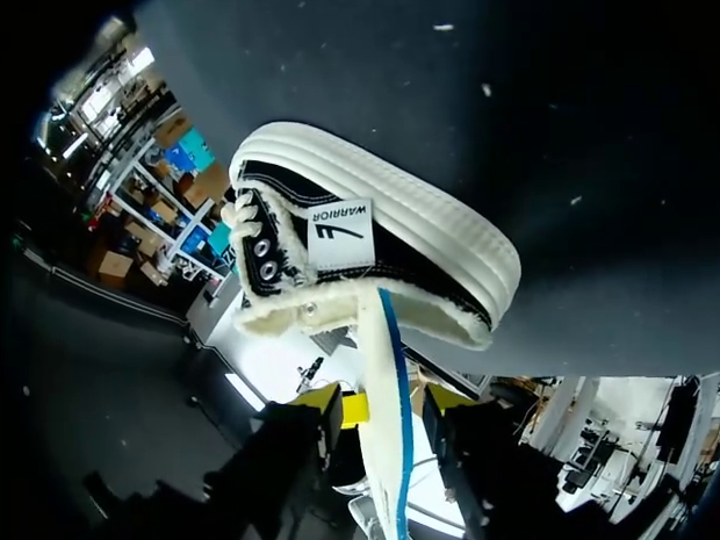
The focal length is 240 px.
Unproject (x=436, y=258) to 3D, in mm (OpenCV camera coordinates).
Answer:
(35, -6, 108)

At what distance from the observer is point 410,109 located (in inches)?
3.40

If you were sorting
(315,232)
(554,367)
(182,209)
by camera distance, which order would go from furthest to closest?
1. (182,209)
2. (554,367)
3. (315,232)

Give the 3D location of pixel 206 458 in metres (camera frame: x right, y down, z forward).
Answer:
(-2.022, 2.263, 1.903)

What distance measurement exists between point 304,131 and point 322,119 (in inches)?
0.71

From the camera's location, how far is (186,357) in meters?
3.456

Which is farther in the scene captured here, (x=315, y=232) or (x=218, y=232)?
(x=218, y=232)

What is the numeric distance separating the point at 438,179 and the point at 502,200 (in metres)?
0.034

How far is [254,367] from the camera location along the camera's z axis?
355.4cm

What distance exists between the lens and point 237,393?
3.205 metres

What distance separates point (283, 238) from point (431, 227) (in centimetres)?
8.0

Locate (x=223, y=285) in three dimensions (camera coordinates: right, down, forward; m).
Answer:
(-2.392, 0.216, 3.788)

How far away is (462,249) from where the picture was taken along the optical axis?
4.15 inches

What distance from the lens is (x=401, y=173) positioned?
0.123 metres

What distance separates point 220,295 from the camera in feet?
12.440

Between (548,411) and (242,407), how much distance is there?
3.877m

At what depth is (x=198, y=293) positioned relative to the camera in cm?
388.4

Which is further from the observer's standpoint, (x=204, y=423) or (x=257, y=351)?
(x=257, y=351)

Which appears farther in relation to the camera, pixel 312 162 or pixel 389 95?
pixel 312 162

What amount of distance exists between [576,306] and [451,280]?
0.266 feet

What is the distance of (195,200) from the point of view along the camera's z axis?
7.291 ft

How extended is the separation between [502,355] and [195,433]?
148.67 inches

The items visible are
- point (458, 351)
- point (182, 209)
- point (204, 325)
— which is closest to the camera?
point (458, 351)
